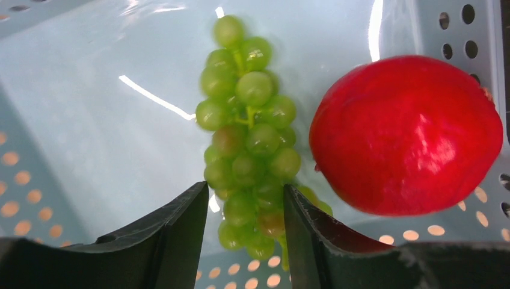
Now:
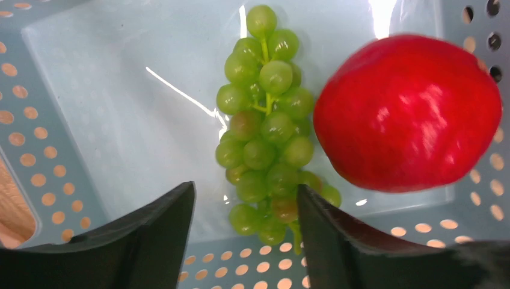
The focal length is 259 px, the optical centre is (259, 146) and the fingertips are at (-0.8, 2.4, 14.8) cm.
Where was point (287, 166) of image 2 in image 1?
[275, 179]
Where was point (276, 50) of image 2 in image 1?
[250, 59]
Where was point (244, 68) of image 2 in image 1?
[220, 82]
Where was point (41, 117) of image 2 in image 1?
[11, 142]
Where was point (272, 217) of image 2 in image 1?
[260, 231]
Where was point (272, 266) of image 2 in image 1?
[260, 283]
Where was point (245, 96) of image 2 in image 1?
[225, 110]
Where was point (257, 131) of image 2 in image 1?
[241, 146]
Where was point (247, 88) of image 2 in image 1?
[225, 102]
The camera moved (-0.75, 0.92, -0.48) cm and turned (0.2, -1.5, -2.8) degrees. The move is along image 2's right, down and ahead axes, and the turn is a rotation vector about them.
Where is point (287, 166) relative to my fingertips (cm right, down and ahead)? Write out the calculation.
Match in image 1: (275, 179)
Lens distortion: small
Corrected for the turn = (275, 179) rotated by (-0.2, 1.5, 2.8) degrees = (280, 181)
Parallax in y = 181 - 166 = 15 px
Pixels from centre = 181 - 146 = 35 px
Depth = (focal length * move down - pixels from centre * move ahead) / parallax = (259 * 0.92 - 35 * (-0.48)) / 15 = (238.28 - (-16.8)) / 15 = 255.08 / 15 = 17.0 cm
Right of the camera = (x - centre x) * depth / focal length = (287 - 259) * 17.0 / 259 = 1.8 cm
Down from the camera = (y - centre y) * depth / focal length = (166 - 146) * 17.0 / 259 = 1.3 cm
From the fingertips = (right, down, depth) - fingertips = (1.8, 1.3, 17.0) - (-0.8, 2.4, 14.8) = (2.6, -1.1, 2.2) cm
Between the fingers? no
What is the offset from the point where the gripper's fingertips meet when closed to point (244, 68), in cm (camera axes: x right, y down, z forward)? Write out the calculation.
Match in image 1: (220, 82)
Lens distortion: small
Corrected for the turn = (220, 82) rotated by (-0.2, 1.5, 2.8) degrees = (230, 82)
Parallax in x = 230 - 244 = -14 px
Pixels from centre = 230 - 259 = -29 px
Depth = (focal length * move right - pixels from centre * move ahead) / parallax = (259 * (-0.75) - (-29) * (-0.48)) / (-14) = (-194.25 - 13.92) / (-14) = -208.17 / (-14) = 14.9 cm
Right of the camera = (x - centre x) * depth / focal length = (244 - 259) * 14.9 / 259 = -0.9 cm
Down from the camera = (y - centre y) * depth / focal length = (68 - 146) * 14.9 / 259 = -4.5 cm
From the fingertips = (right, down, depth) - fingertips = (-0.9, -4.5, 14.9) - (-0.8, 2.4, 14.8) = (-0.1, -6.9, 0.1) cm
Between the fingers? no
